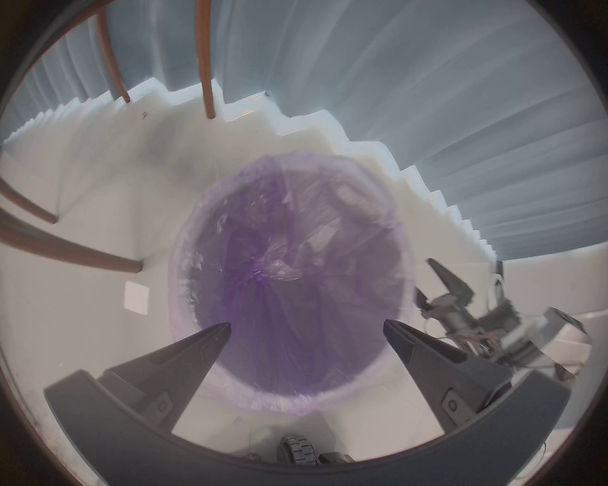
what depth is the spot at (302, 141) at Around 0.463 m.
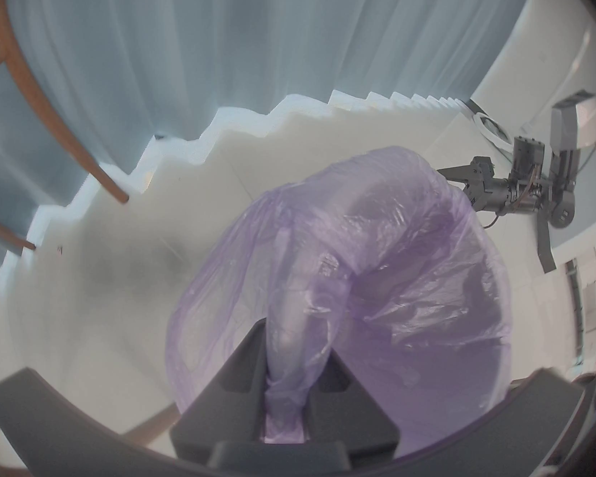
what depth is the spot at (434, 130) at Around 0.695 m.
